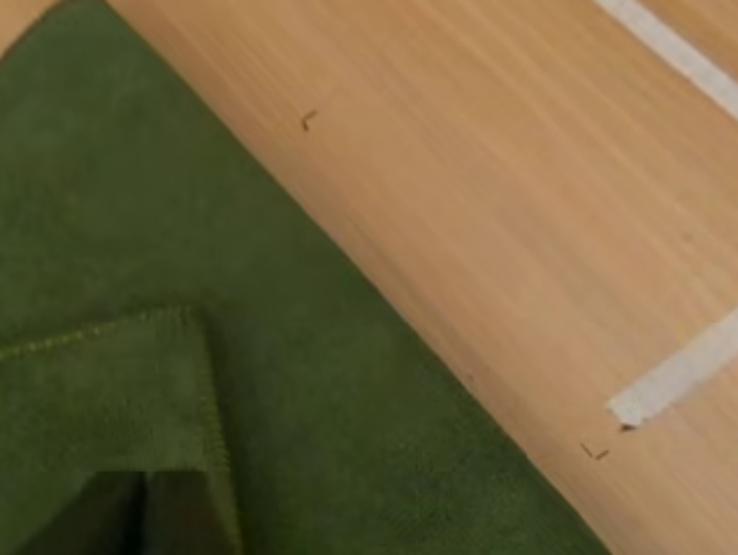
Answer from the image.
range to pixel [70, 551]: 94 millimeters.
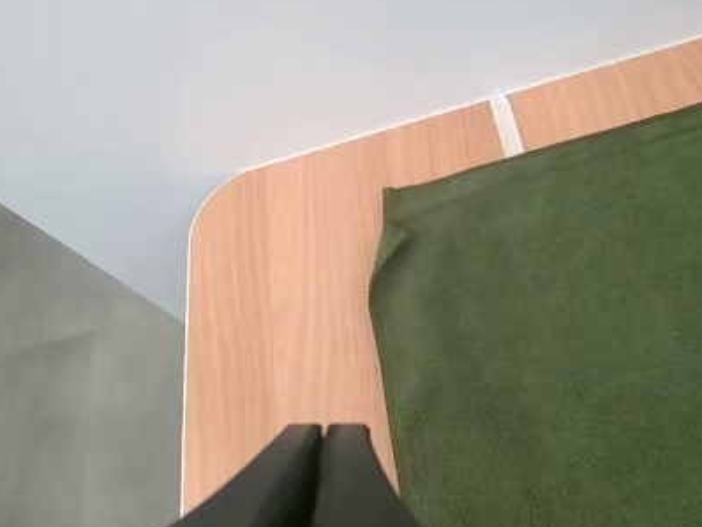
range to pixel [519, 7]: 374 millimeters.
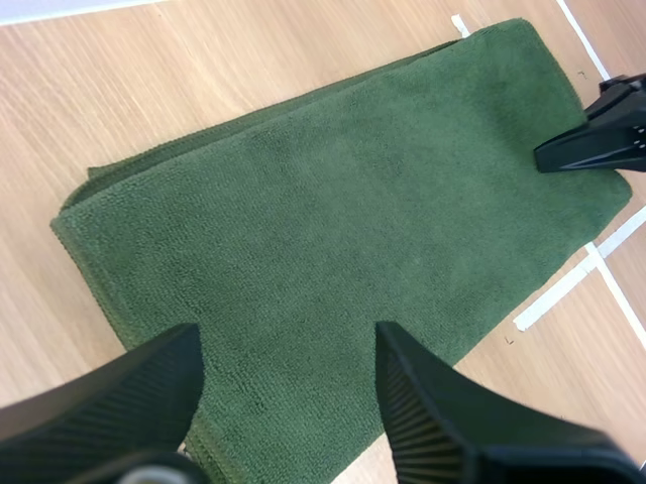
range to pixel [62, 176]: 196 millimeters.
